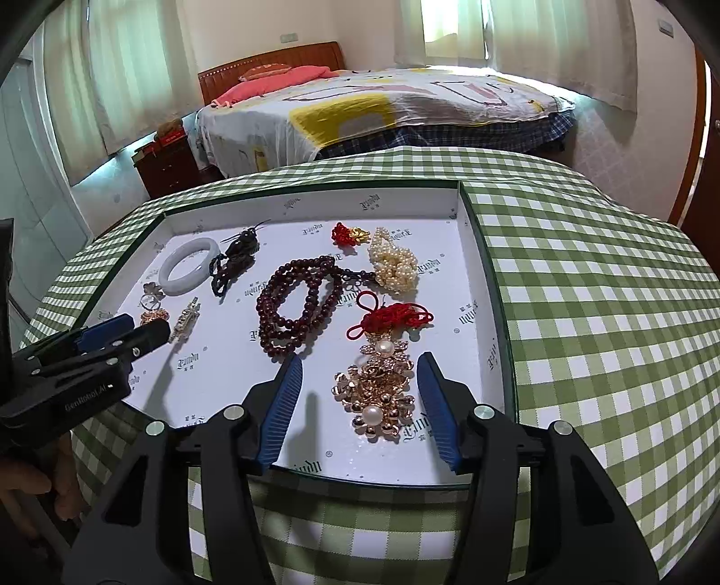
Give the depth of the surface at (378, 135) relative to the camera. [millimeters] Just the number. 503
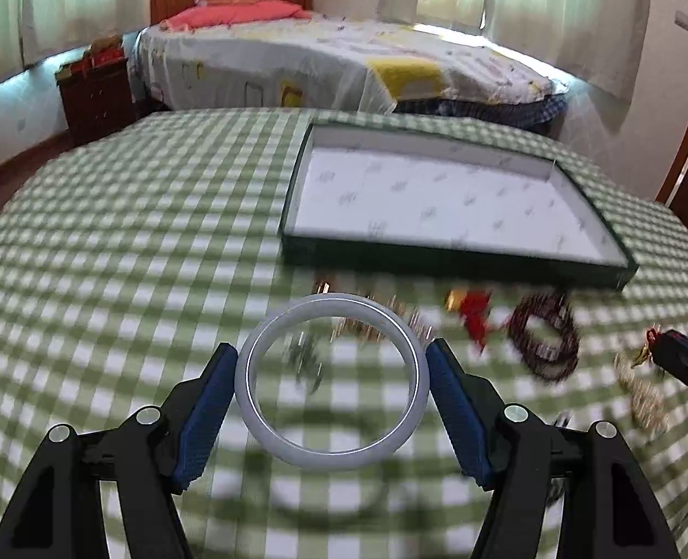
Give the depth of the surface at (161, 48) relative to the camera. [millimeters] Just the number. 1199
